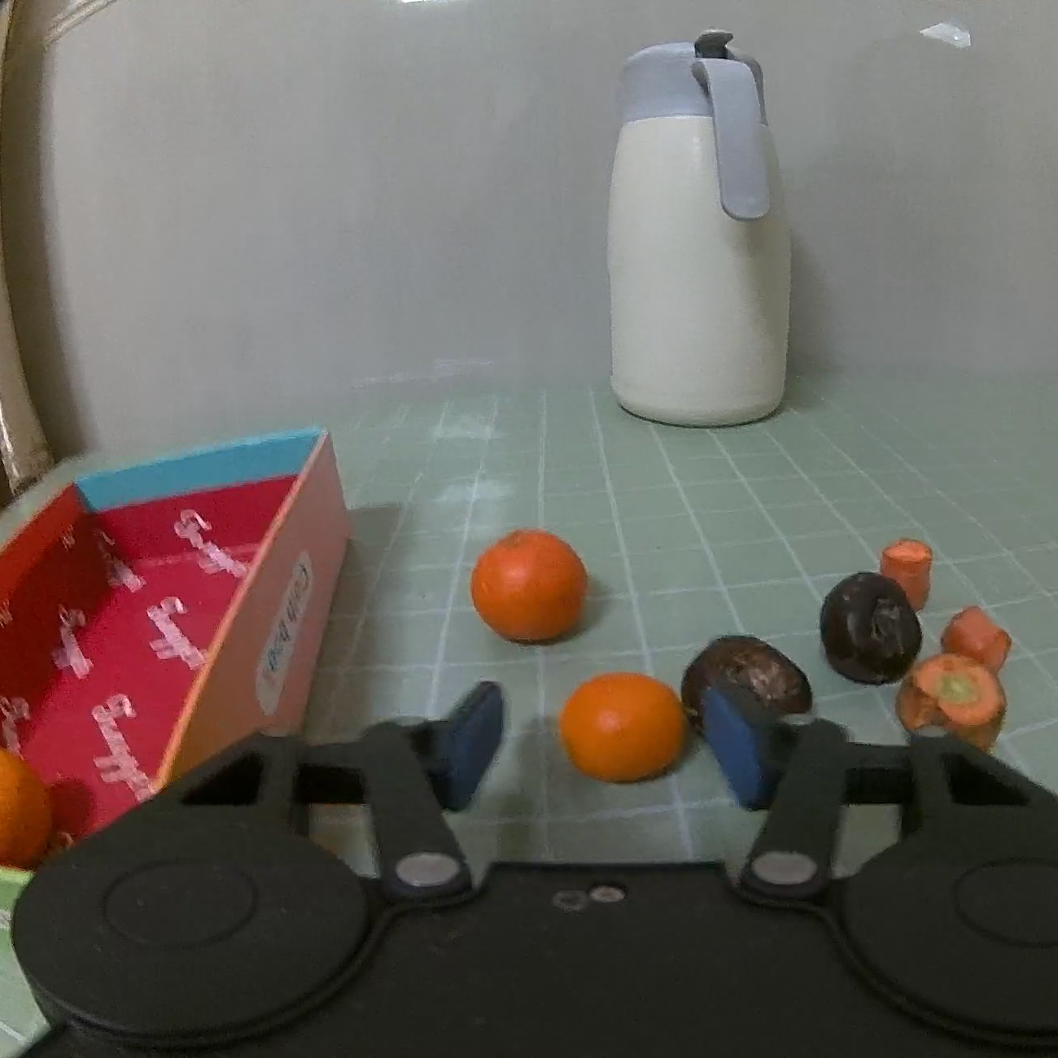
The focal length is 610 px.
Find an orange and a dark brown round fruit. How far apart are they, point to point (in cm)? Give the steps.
Orange: at (621, 725), depth ≈ 15.1 cm
Dark brown round fruit: at (869, 622), depth ≈ 18.3 cm
Difference in the image plane ≈ 8.3 cm
Depth difference = 18.3 - 15.1 = 3.2 cm
Total distance = sqrt(difference in the image plane^2 + depth difference^2) = sqrt(8.3^2 + 3.2^2) = 8.9 cm
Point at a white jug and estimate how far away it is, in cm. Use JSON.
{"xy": [697, 215], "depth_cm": 32.5}
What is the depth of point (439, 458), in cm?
37.3
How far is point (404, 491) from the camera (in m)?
0.333
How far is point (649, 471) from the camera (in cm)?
34.3
